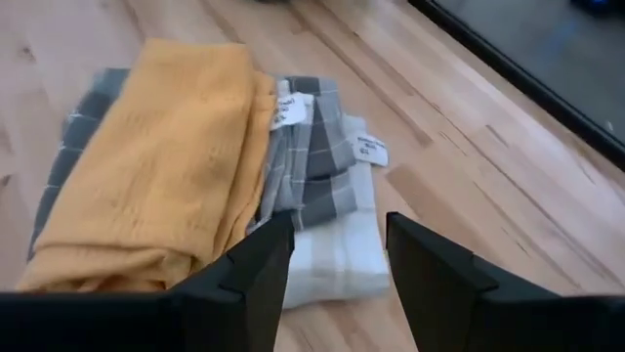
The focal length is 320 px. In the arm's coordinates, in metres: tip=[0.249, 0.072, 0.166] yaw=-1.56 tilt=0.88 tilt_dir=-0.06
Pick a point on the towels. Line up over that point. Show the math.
Towels: at (156, 155)
Where the gripper would land: (310, 302)
Offset right in the picture ≈ -0.121 m
Offset up in the picture ≈ 0.096 m
Picture right, in the arm's axes = (cos(yaw), sin(yaw)) = (cos(-1.56), sin(-1.56)) = (0.011, -1.000)
Picture up, in the arm's axes = (-sin(yaw), cos(yaw)) = (1.000, 0.011)
Move = offset right × picture right + offset up × picture up = -0.121 × (0.011, -1.000) + 0.096 × (1.000, 0.011) = (0.095, 0.122) m
Goal = tip + move = (0.249, 0.072) + (0.095, 0.122) = (0.344, 0.194) m
Distance to move = √(0.095² + 0.122²) = 0.155 m
Lined up before the move (within 0.02 m)? 0.155 ≥ 0.02, so no
